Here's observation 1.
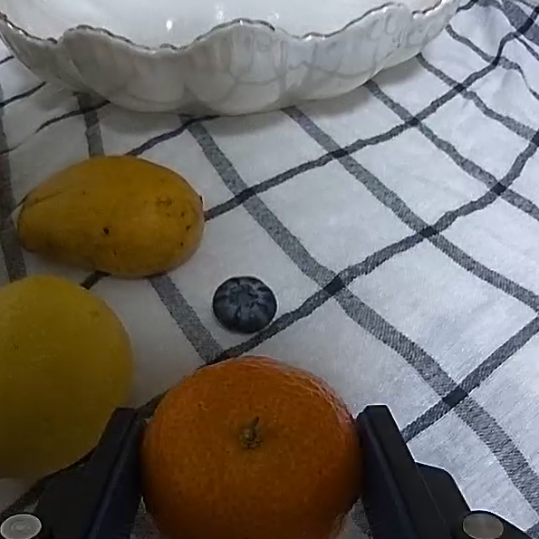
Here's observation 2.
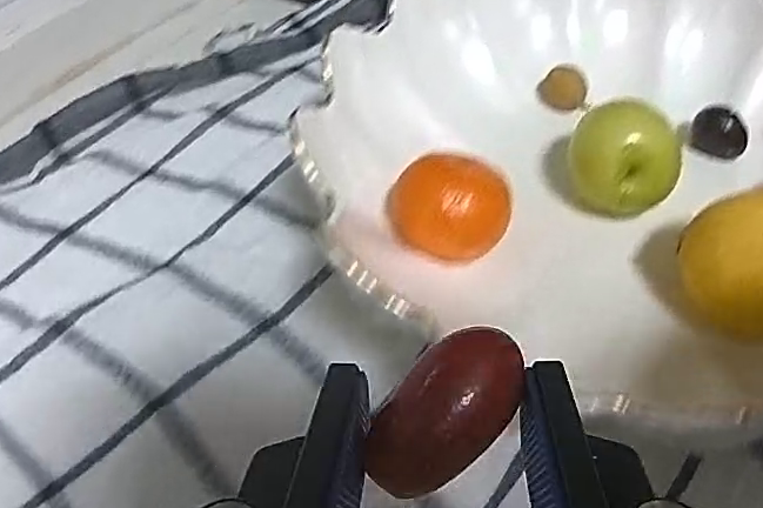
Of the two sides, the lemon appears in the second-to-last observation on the left.
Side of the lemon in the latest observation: right.
